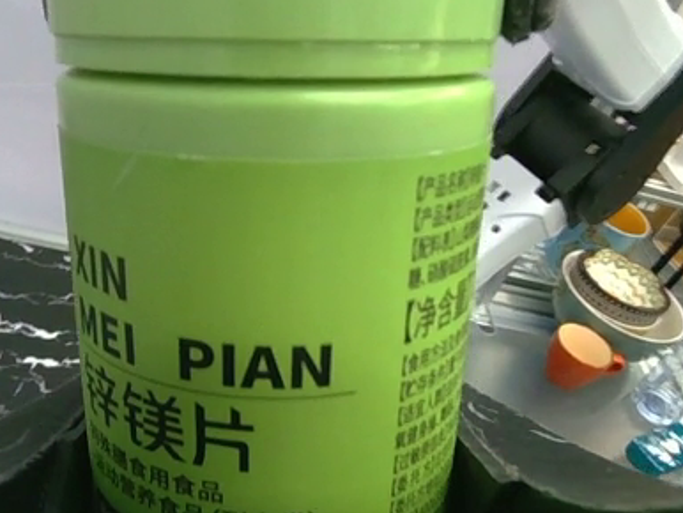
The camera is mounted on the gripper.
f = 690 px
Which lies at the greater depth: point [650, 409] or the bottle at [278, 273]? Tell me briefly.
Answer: Point [650, 409] is further away.
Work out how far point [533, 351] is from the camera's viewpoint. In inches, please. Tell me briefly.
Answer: Roughly 32.6 inches from the viewpoint.
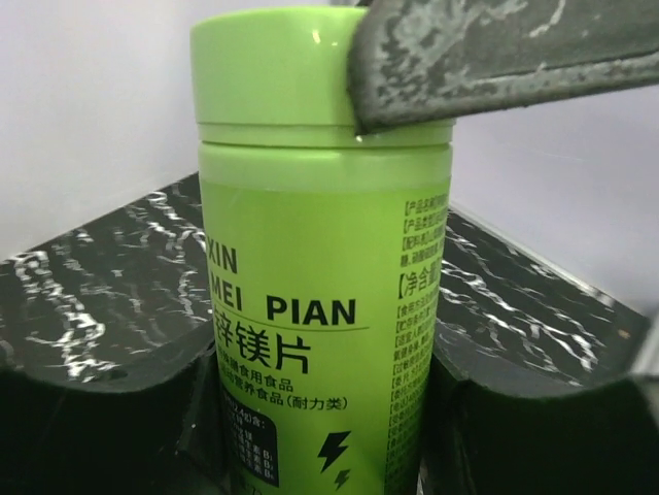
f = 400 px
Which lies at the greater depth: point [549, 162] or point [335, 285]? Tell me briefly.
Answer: Point [549, 162] is further away.
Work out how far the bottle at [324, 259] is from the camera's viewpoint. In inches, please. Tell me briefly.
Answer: Roughly 2.6 inches from the viewpoint.
